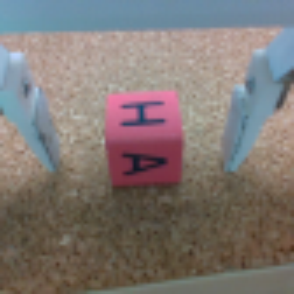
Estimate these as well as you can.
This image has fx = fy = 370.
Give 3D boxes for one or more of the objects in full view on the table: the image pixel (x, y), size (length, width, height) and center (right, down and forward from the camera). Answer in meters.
pink letter cube: [141, 131]; [0.035, 0.032, 0.038]; [-0.002, -0.003, 0.187] m

